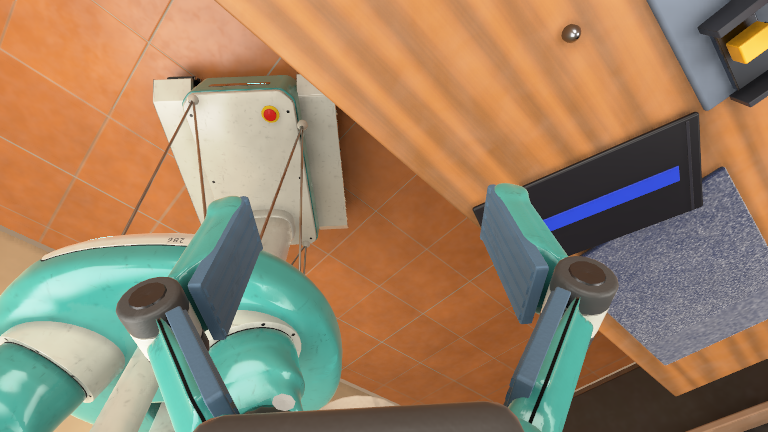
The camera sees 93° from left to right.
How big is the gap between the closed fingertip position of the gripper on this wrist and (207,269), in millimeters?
57

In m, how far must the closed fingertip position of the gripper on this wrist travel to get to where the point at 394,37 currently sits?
0.327

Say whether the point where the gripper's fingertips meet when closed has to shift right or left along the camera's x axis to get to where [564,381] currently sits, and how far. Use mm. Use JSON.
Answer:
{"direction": "right", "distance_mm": 44}

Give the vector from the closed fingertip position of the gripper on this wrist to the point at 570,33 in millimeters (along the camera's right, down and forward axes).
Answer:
(205, -198, 256)

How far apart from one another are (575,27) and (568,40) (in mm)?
13

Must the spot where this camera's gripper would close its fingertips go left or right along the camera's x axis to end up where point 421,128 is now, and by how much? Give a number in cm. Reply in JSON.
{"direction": "right", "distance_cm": 5.2}

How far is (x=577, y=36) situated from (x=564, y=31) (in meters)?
0.016

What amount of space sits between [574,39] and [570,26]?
0.047 ft

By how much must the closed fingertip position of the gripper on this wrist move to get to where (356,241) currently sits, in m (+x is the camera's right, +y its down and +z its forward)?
(-0.110, 0.104, 1.404)

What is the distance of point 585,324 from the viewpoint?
0.299ft

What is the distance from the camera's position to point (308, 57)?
0.405 metres

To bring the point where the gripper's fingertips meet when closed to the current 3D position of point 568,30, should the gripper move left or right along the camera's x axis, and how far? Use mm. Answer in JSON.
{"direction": "right", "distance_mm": 203}

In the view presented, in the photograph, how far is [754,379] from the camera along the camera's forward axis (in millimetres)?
980

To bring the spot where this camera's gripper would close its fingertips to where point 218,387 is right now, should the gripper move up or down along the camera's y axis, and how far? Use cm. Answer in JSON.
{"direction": "down", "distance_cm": 3.2}

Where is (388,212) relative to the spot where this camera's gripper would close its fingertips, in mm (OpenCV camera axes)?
(23, -17, 1326)

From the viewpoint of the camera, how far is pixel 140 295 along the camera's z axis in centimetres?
9.2

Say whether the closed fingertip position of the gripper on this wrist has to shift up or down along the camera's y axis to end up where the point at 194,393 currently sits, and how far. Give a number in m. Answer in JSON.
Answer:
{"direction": "down", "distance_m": 0.032}

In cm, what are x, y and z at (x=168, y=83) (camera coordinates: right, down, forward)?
(-60.1, -36.9, 102.3)

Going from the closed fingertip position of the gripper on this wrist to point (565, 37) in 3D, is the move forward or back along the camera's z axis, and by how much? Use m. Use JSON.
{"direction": "forward", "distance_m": 0.262}

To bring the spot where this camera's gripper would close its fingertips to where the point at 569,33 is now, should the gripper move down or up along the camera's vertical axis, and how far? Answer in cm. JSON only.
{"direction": "up", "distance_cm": 19.8}
